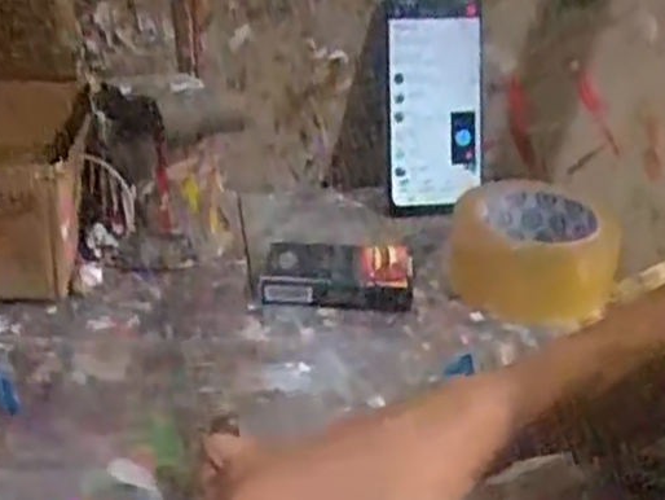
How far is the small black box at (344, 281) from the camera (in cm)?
59.4
